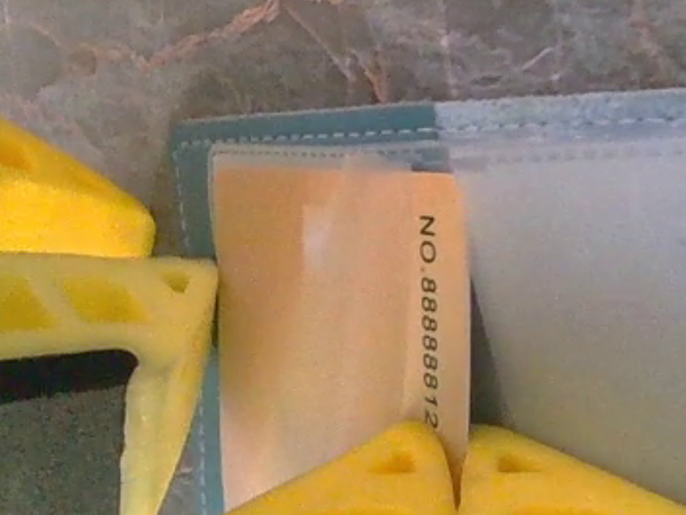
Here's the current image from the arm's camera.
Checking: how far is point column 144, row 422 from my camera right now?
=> 10.0 centimeters
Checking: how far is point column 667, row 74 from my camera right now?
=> 7.2 centimeters
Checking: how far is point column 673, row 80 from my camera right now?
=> 7.2 centimeters
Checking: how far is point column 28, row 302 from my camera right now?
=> 9.8 centimeters
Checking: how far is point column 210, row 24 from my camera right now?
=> 12.3 centimeters
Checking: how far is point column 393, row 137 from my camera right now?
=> 9.8 centimeters
